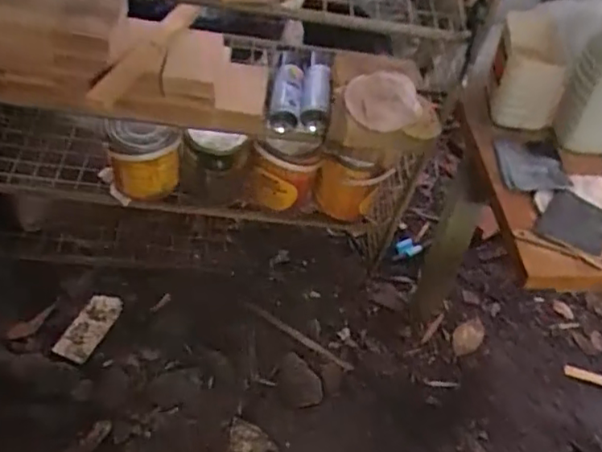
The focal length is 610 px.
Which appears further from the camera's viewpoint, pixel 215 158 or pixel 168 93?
pixel 215 158

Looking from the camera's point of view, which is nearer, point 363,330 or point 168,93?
point 168,93

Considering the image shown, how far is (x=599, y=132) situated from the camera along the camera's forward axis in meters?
1.161

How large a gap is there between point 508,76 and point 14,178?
1.262m

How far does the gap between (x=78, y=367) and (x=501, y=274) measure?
4.493 ft

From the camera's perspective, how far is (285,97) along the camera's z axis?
4.603ft

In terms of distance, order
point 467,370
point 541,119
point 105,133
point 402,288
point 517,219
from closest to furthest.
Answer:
1. point 517,219
2. point 541,119
3. point 105,133
4. point 467,370
5. point 402,288

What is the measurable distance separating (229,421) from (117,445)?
280 mm

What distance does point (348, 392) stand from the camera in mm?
1657

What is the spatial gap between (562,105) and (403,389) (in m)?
0.905

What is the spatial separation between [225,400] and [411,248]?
0.825 metres

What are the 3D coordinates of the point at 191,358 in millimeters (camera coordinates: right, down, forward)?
(-303, 368, 1702)

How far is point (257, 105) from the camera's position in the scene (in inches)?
61.14

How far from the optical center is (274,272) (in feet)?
6.235

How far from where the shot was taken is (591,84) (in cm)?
108.0

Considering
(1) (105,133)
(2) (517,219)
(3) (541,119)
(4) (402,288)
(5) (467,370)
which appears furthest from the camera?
(4) (402,288)

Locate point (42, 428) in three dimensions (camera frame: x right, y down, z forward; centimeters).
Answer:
(-65.3, 51.1, 155.5)

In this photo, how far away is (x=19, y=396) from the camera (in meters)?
1.616

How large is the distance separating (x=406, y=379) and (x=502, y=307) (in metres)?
0.489

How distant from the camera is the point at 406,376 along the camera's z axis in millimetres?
1730

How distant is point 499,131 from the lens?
129.5 cm

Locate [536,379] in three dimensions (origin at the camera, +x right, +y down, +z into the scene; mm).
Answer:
(715, 465, 1834)

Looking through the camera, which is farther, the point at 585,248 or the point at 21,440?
the point at 21,440
